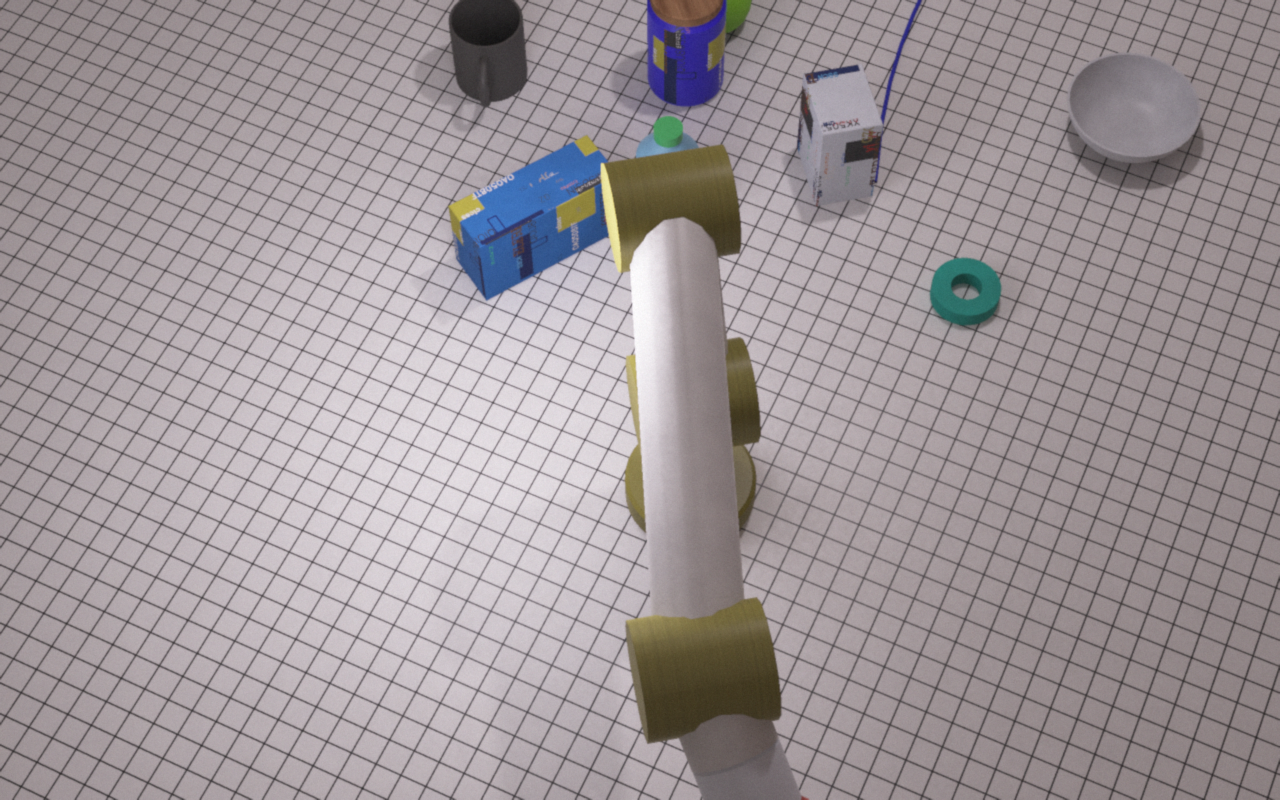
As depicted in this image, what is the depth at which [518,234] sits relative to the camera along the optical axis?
2.068m

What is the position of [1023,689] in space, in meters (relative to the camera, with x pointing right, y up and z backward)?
(0.354, -0.267, -1.905)

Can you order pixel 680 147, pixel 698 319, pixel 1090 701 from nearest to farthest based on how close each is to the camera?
1. pixel 698 319
2. pixel 1090 701
3. pixel 680 147

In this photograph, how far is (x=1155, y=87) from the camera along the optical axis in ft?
7.337

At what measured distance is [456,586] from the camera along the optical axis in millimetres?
1964

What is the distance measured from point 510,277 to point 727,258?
22.8 centimetres

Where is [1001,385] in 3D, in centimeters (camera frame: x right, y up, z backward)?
(36.3, 1.5, -207.1)

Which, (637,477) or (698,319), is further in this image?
(637,477)

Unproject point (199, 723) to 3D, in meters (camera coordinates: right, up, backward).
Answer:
(-0.405, -0.297, -1.895)

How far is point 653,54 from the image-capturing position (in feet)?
7.227

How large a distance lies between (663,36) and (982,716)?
77.9 cm

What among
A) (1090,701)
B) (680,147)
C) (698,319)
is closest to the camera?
(698,319)

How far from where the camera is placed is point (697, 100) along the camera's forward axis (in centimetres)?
224.2

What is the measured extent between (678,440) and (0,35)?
109.5 cm

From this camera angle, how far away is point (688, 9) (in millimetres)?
2137

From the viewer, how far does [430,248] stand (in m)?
2.163

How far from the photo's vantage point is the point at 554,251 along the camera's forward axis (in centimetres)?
213.0

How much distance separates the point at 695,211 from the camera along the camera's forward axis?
1736 millimetres

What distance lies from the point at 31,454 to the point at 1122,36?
125.6 centimetres

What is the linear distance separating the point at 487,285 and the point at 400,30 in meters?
0.381

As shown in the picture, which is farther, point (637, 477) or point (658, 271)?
point (637, 477)

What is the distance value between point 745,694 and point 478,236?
26.13 inches
